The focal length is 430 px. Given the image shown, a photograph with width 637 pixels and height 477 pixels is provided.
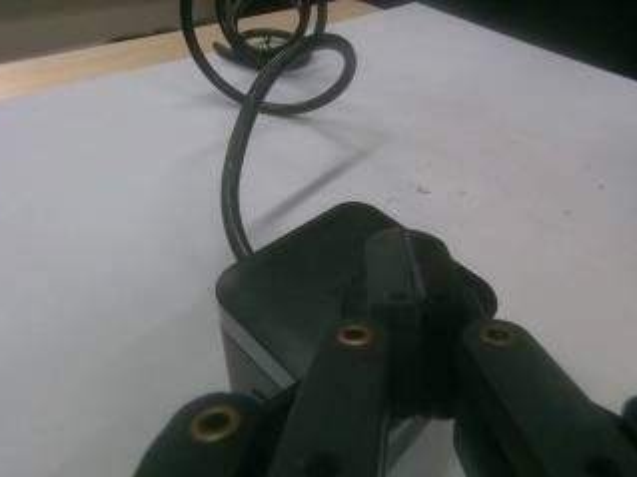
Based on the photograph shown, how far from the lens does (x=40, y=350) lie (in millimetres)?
161

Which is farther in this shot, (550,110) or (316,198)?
(550,110)

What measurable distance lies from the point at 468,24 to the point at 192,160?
38.8 cm

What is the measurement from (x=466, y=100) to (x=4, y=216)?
30.5 centimetres

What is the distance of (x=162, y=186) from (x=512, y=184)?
0.201 metres

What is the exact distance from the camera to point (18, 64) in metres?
0.359

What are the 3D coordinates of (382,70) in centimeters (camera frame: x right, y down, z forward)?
(5.4, -14.2, 36.3)

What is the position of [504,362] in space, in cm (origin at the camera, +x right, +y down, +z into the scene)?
(2.8, 1.8, 6.2)

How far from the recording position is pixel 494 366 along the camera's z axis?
61 mm

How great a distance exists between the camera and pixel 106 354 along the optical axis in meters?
0.162

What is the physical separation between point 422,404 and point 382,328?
1.8 cm

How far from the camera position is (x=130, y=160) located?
0.245 meters

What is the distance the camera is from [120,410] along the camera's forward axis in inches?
5.79

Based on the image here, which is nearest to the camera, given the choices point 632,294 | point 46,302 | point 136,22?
point 46,302

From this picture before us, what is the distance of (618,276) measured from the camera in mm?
207

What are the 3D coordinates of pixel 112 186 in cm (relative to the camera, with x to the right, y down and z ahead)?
(-10.3, -2.6, 22.8)

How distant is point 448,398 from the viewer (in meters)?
0.077

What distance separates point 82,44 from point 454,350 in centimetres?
162.1

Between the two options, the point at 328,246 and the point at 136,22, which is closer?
the point at 328,246

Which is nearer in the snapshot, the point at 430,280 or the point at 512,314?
the point at 430,280

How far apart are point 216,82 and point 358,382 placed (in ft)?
0.866

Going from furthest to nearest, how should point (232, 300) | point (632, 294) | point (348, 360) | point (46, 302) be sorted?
point (632, 294)
point (46, 302)
point (232, 300)
point (348, 360)

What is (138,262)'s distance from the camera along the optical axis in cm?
19.3
